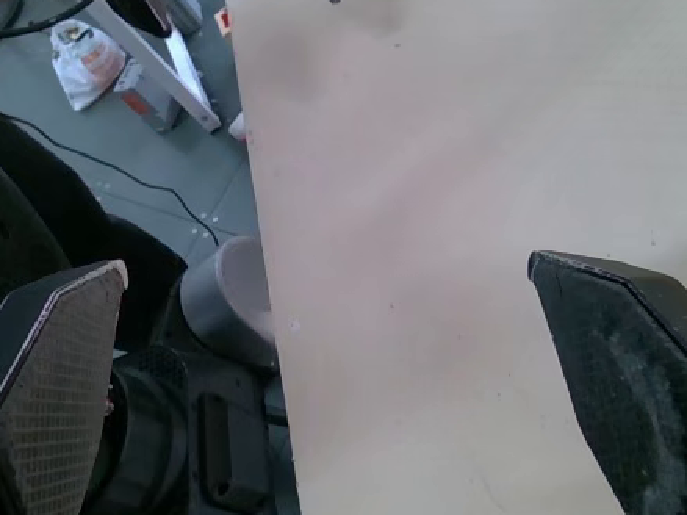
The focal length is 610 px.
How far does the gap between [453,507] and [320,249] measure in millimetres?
102

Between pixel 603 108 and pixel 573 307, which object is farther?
pixel 603 108

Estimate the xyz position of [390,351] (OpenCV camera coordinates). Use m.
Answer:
(0.014, 0.030, 0.197)

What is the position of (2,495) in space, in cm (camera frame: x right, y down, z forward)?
(-3.5, 2.5, 6.0)

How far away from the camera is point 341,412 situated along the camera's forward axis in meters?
0.20

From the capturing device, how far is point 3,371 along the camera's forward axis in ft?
0.21

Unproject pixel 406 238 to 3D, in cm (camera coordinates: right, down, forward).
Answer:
(2.1, -0.7, 21.3)

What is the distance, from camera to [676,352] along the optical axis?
0.07m

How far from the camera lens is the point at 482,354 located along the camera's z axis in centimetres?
18.2

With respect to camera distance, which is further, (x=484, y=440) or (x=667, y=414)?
(x=484, y=440)

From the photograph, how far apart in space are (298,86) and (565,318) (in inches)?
8.25

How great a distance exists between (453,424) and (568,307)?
91mm

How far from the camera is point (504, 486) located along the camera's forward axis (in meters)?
0.16

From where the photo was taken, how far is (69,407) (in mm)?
77

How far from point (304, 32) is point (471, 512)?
0.23m

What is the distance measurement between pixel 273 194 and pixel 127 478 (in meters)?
0.15

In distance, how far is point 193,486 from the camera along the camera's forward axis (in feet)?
0.98

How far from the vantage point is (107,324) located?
0.318ft

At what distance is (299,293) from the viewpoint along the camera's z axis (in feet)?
0.74

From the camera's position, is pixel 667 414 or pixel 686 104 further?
pixel 686 104

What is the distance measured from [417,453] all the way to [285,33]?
0.704 feet
